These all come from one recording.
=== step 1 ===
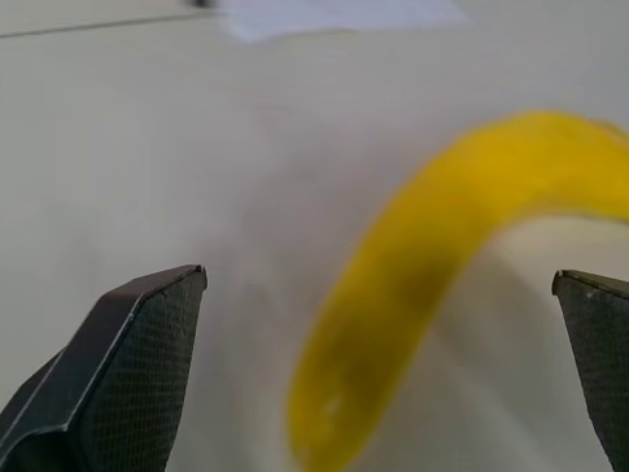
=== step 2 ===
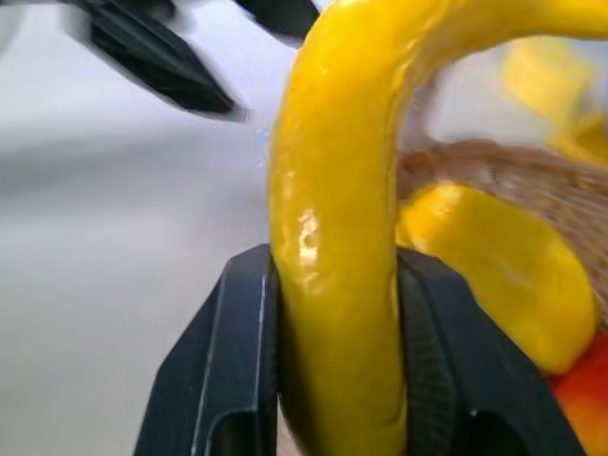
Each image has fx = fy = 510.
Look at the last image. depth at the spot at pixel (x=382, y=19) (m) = 0.085
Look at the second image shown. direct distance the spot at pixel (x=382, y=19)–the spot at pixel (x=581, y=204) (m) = 0.215
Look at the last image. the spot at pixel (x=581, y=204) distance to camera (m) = 0.258
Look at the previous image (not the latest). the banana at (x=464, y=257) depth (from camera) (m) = 0.140
